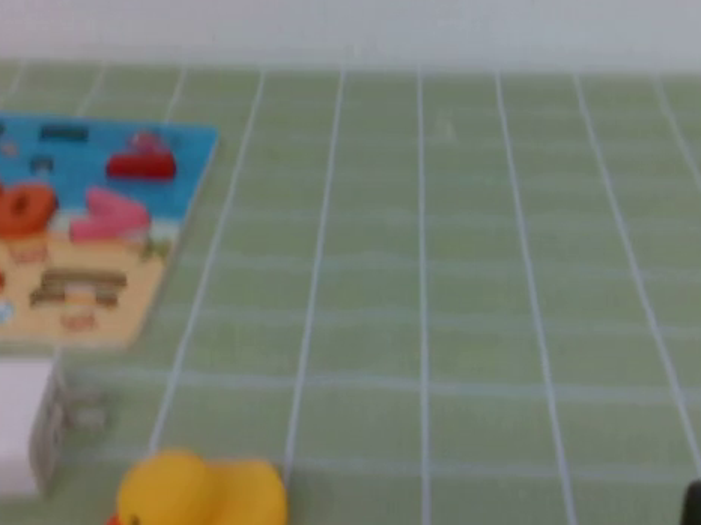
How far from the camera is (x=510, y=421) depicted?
0.333 meters

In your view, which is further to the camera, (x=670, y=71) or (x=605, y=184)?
(x=670, y=71)

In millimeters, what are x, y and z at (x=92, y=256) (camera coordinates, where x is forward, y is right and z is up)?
(401, -112, 2)

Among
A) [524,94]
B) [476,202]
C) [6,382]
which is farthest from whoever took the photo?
[524,94]

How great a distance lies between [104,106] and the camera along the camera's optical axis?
52.2 cm

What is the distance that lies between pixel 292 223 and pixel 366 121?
0.109 m

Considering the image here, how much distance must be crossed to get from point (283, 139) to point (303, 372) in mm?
182

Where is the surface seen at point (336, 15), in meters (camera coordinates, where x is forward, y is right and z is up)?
(0.563, -0.009, 0.151)

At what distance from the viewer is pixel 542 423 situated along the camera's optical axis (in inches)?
13.09

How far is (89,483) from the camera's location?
1.004 ft

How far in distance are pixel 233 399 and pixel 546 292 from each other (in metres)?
0.145

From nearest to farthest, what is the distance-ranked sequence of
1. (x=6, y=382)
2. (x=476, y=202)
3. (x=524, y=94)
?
(x=6, y=382) → (x=476, y=202) → (x=524, y=94)

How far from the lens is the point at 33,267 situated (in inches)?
15.50

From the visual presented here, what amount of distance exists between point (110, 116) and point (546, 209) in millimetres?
245

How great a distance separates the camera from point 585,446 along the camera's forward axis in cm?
32.4

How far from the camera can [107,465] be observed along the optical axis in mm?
312

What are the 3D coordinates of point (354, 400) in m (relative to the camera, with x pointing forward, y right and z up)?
(0.340, 0.001, -0.052)

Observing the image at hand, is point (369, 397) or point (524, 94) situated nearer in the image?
point (369, 397)

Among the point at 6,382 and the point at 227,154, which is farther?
the point at 227,154

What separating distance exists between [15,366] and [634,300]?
0.817 ft

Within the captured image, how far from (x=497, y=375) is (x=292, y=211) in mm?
141

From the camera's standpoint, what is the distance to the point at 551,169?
1.558 feet

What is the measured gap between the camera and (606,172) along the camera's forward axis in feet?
1.551
